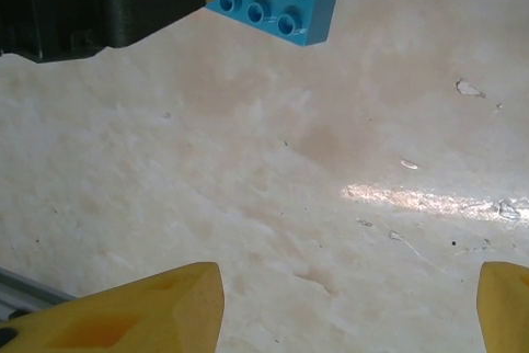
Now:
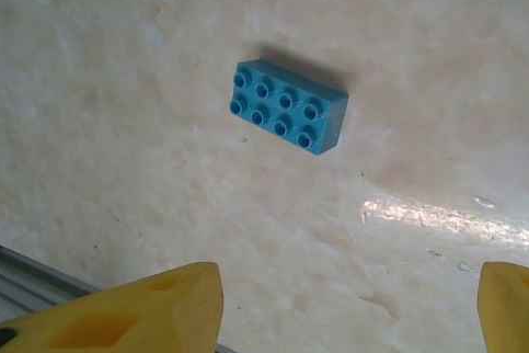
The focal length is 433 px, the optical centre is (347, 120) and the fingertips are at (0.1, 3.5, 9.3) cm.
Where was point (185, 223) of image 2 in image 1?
[120, 208]
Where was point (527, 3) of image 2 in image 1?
out of view
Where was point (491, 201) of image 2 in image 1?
[415, 162]
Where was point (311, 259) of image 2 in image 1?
[245, 238]
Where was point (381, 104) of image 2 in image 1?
[298, 65]
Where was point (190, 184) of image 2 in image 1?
[120, 167]
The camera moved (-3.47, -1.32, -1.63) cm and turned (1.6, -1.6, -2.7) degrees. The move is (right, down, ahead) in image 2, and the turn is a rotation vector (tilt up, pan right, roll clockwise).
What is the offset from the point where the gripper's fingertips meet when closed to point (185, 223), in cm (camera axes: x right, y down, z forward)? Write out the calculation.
In image 1: (120, 208)
Lens distortion: small
Without the rotation = (120, 208) rotated by (-1.6, 1.6, 2.7) degrees = (130, 209)
Disparity in x = 130 - 185 = -55 px
Pixels from centre = 130 - 347 = -217 px
Depth = (focal length · move right - pixels from centre · move ahead) / disparity = (433 · (-3.47) - (-217) · (-1.63)) / (-55) = (-1502.51 - 353.71) / (-55) = -1856.22 / (-55) = 33.7 cm
Right of the camera = (x - centre x) · depth / focal length = (185 - 347) · 33.7 / 433 = -12.6 cm
Down from the camera = (y - centre y) · depth / focal length = (223 - 120) · 33.7 / 433 = 8.0 cm
From the fingertips = (right, down, depth) - fingertips = (-12.6, 8.0, 33.7) - (0.1, 3.5, 9.3) = (-12.7, 4.5, 24.4) cm
If I closed now, would that point be between the fingertips? no
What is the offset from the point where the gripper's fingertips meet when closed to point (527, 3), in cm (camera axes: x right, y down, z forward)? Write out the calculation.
In image 1: out of view, so can't triangulate
Depth by eye ≈ 18.2 cm
Right of the camera = (x - centre x) · depth / focal length = (527 - 347) · 18.2 / 433 = 7.6 cm
Down from the camera = (y - centre y) · depth / focal length = (3 - 120) · 18.2 / 433 = -4.9 cm
From the fingertips = (right, down, depth) - fingertips = (7.6, -4.9, 18.2) - (0.1, 3.5, 9.3) = (7.5, -8.4, 8.9) cm
If I closed now, would that point be between the fingertips? no
